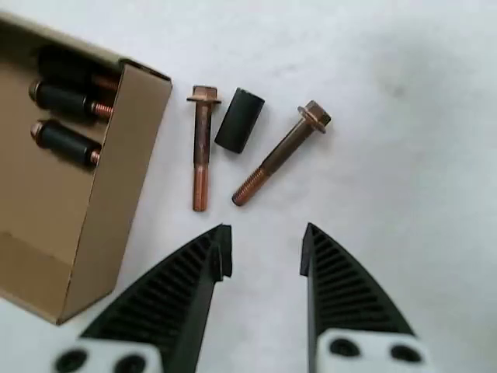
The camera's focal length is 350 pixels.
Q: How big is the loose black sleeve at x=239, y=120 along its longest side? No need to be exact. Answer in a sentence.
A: Physically, the loose black sleeve at x=239, y=120 is about 4 cm in length.
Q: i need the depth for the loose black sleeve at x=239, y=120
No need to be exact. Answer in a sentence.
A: The estimated depth of the loose black sleeve at x=239, y=120 from the camera is 21 cm.
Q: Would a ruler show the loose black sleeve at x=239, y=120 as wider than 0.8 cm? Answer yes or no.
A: yes
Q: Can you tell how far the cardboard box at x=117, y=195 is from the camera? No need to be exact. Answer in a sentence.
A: From the lens, the cardboard box at x=117, y=195 is about 22 cm away.
